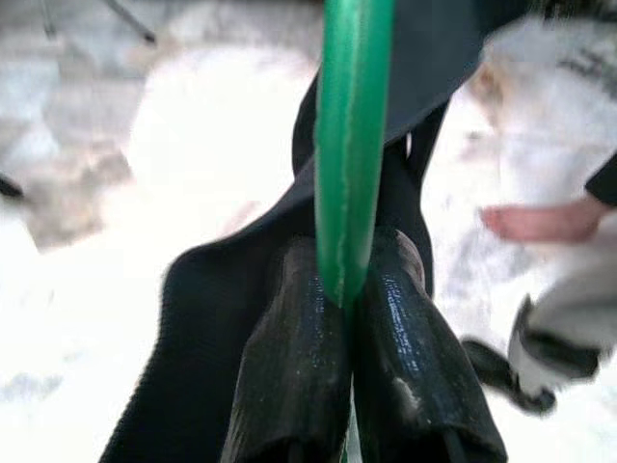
> Estimate depth: the point at (552,180).
Options: 194 mm | 931 mm | 425 mm
931 mm
> Does the point at (56,388) sit beyond the 1300 mm mark from the camera?
Options: No | Yes
No
> Identify the one closer to the camera: the point at (353,231) or the point at (514,86).
Options: the point at (514,86) | the point at (353,231)
the point at (353,231)
> depth from camera for the point at (12,341)
Options: 1747 mm | 844 mm | 1214 mm | 2513 mm
844 mm
